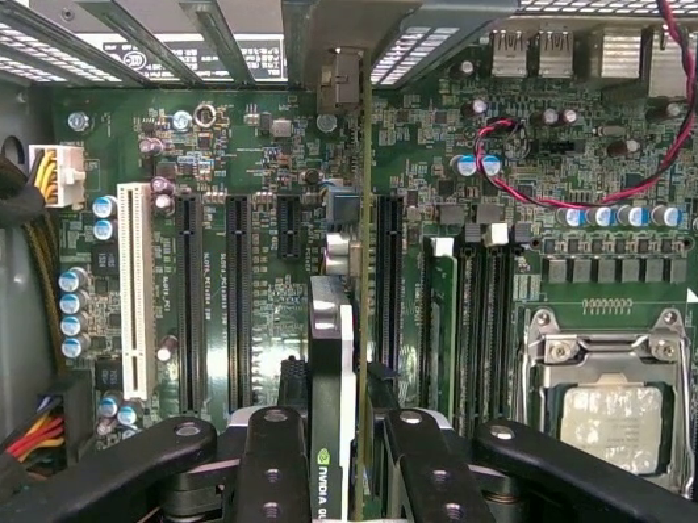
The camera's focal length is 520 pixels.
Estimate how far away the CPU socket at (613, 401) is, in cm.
22.7
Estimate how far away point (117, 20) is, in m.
0.12
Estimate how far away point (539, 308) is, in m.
0.22
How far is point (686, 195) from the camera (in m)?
0.22
